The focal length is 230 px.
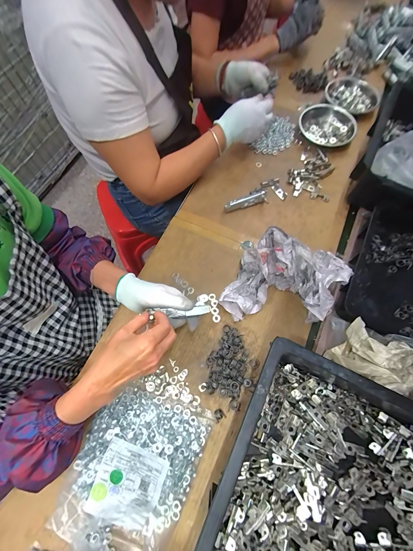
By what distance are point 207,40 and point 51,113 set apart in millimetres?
929

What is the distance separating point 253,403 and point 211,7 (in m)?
0.923

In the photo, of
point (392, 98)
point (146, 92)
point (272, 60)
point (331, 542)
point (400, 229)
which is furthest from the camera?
point (272, 60)

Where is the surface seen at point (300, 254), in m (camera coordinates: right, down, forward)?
(0.154, -0.034, 0.385)

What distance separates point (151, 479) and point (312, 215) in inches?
23.16

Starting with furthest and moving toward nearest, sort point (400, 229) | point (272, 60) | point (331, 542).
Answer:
point (272, 60), point (400, 229), point (331, 542)

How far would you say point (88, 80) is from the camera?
0.358 m

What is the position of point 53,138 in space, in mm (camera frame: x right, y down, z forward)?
(-820, -734, 1256)

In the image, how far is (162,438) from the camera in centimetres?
37.7

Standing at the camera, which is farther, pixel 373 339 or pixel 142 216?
pixel 142 216

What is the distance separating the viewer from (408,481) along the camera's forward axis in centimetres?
33.8

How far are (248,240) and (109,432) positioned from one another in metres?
0.440

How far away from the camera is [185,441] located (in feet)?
1.239

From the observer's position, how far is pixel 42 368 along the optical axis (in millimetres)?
440

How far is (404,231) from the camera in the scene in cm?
48.8

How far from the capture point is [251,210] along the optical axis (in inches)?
21.49

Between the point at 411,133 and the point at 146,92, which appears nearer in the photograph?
the point at 146,92

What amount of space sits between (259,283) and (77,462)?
1.390 ft

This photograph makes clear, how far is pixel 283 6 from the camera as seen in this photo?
691 millimetres

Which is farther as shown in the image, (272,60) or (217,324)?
(272,60)

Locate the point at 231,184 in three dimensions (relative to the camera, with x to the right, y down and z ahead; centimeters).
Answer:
(6.1, -22.5, 57.9)

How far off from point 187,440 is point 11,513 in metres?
0.284

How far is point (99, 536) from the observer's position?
0.337m
